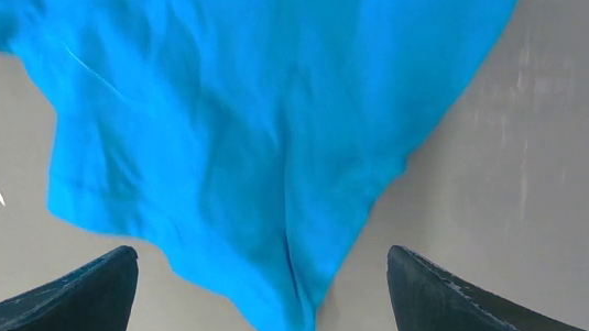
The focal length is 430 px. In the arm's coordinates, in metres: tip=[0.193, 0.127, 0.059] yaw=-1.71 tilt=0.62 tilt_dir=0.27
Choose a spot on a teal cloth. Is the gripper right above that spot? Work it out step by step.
Teal cloth: at (243, 81)
Going straight down, the gripper lands at: (289, 213)
Gap right in the picture ≈ -0.020 m
Gap up in the picture ≈ 0.056 m
Picture right, in the arm's axes = (cos(yaw), sin(yaw)) = (cos(-1.71), sin(-1.71)) = (-0.139, -0.990)
Picture up, in the arm's axes = (-sin(yaw), cos(yaw)) = (0.990, -0.139)
Move = gap right · picture right + gap up · picture up = -0.020 · (-0.139, -0.990) + 0.056 · (0.990, -0.139) = (0.058, 0.012) m
New position = tip + move = (0.193, 0.127) + (0.058, 0.012) = (0.251, 0.139) m
Distance to move = √(0.058² + 0.012²) = 0.059 m
Lined up (within 0.02 m)? 0.059 ≥ 0.02, so no
